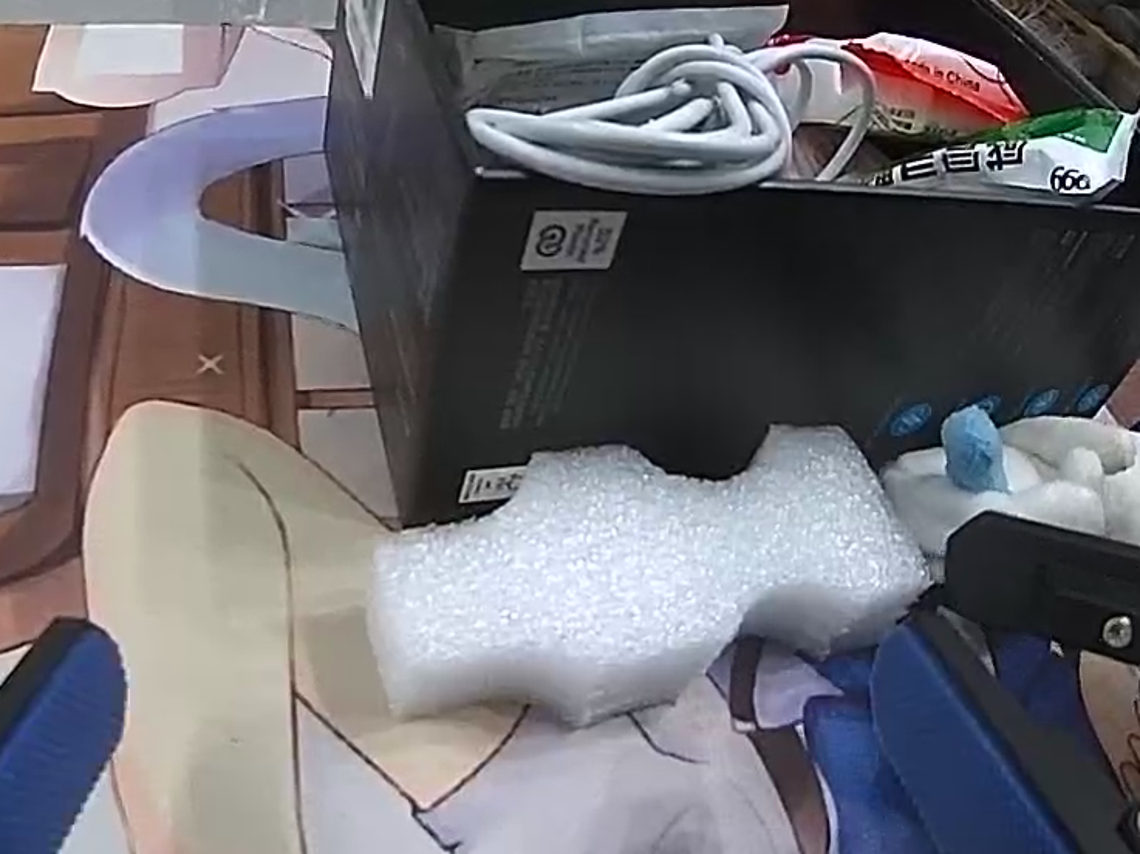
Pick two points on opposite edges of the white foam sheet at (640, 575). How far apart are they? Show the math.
True span ≈ 4.1 cm
Edge pixels: (605, 449), (675, 696)
Apparent span = √((675 - 605)² + (696 - 449)²) = 257 px
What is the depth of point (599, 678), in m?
0.132
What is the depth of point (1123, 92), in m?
1.464
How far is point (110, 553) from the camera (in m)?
0.147
